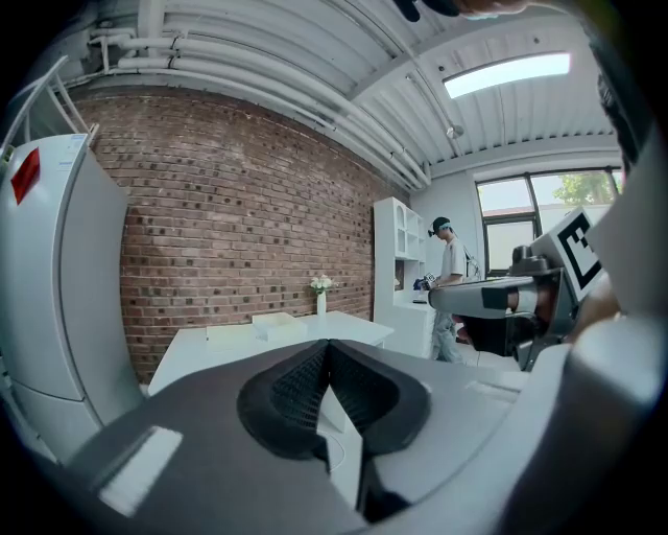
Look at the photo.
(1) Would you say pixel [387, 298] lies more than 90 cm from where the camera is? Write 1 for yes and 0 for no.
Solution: 1
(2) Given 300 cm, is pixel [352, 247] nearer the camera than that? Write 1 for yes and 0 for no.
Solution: 1
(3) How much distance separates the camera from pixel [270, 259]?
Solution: Roughly 106.0 cm.
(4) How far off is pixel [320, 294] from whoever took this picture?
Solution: Roughly 123.2 cm.
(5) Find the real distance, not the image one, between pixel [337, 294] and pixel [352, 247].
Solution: Roughly 49.3 cm.
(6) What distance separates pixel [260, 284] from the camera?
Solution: Roughly 101.4 cm.
